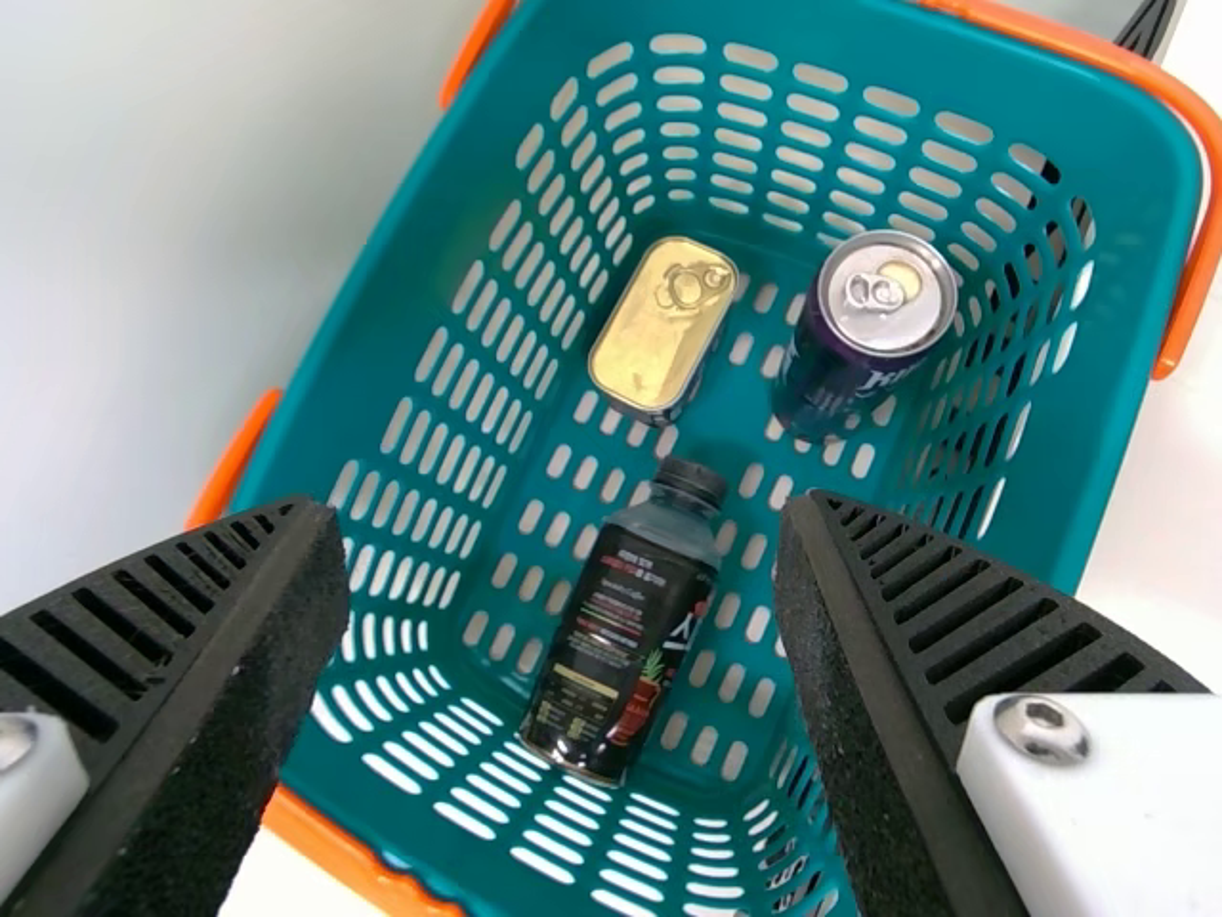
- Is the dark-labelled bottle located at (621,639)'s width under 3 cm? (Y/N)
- N
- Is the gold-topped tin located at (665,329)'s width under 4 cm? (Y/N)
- N
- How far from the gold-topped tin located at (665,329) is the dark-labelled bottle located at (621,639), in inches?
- around 6.6 in
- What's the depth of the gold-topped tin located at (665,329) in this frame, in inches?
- around 16.2 in
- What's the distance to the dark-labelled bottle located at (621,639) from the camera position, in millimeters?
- around 359 mm
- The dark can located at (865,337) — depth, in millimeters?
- around 297 mm
